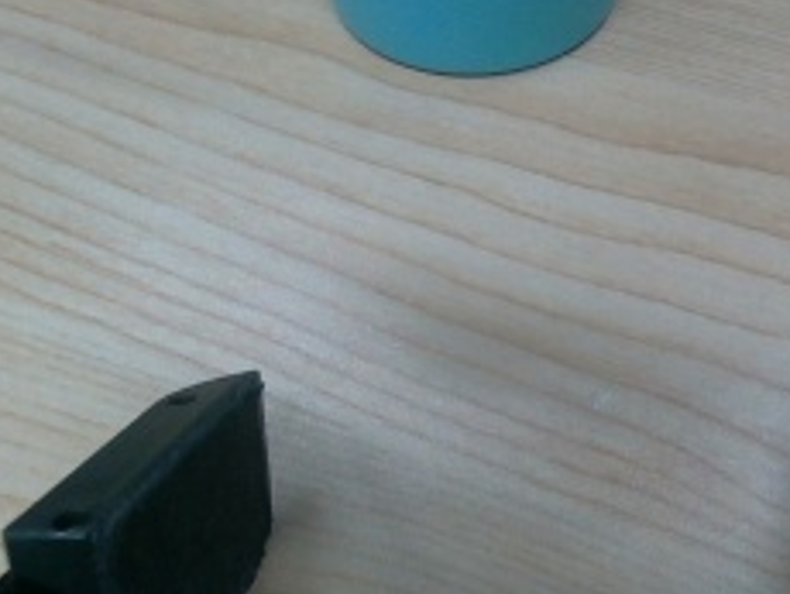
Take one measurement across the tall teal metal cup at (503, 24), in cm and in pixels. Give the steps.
Physical size ≈ 5.0 cm
Endpoints: (345, 24), (602, 24)
Size in pixels = 602 − 345 = 257 px
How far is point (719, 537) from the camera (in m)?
0.101
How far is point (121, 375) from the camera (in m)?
0.114
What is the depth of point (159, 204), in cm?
12.9
